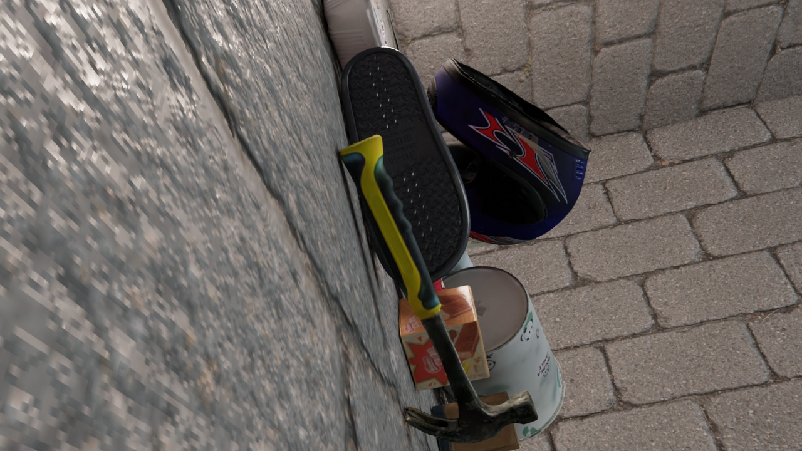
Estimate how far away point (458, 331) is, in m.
0.686
